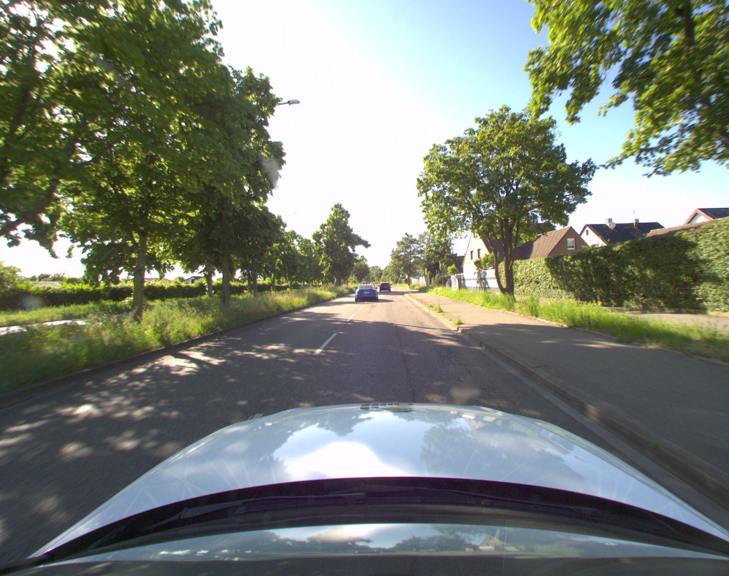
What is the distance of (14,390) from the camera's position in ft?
16.5

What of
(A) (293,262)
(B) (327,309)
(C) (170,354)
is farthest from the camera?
(A) (293,262)

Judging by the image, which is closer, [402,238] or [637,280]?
[637,280]

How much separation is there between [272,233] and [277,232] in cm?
45

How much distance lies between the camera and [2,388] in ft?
16.2

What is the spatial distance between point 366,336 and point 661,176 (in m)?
7.16

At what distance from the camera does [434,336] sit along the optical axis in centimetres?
905

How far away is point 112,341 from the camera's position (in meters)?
7.54

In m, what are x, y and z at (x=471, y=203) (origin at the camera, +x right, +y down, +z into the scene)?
(5.00, -3.88, 14.73)

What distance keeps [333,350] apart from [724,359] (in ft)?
21.6

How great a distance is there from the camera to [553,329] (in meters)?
7.77

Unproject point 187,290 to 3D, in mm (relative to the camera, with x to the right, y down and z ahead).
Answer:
(-22578, 265, 43119)

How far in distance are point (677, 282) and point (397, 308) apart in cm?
1194

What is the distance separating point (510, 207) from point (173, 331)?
12.0 meters

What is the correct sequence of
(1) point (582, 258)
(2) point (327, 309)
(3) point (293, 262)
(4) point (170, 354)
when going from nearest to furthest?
1. (4) point (170, 354)
2. (1) point (582, 258)
3. (2) point (327, 309)
4. (3) point (293, 262)

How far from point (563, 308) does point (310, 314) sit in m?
11.4

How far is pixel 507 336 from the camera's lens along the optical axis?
301 inches

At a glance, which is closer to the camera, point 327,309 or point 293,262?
point 327,309

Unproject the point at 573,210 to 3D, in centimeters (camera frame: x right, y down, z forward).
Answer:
(907, -333, 1348)

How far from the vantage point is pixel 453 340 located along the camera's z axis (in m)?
8.30

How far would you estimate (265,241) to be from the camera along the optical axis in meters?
14.1

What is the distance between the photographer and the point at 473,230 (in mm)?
18571

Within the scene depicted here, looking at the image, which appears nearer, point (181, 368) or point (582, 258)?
point (181, 368)
